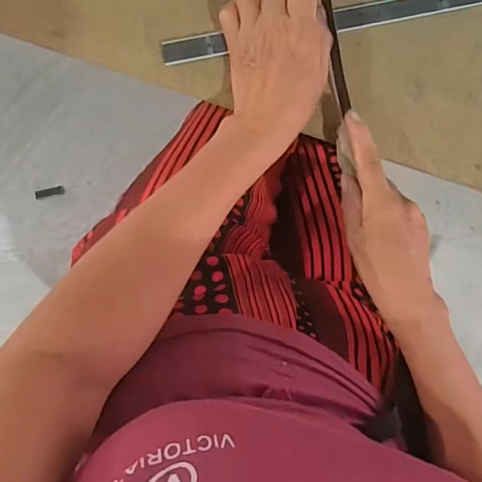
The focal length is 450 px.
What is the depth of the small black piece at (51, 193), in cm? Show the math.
Edge pixels: (34, 196), (65, 189)
Real size ≈ 6.0 cm
Size in pixels = √((65 - 34)² + (196 - 189)²) = 32 px
Depth = focal length · real size / size in pixels = 450 · 6.0 / 32 = 84.4 cm
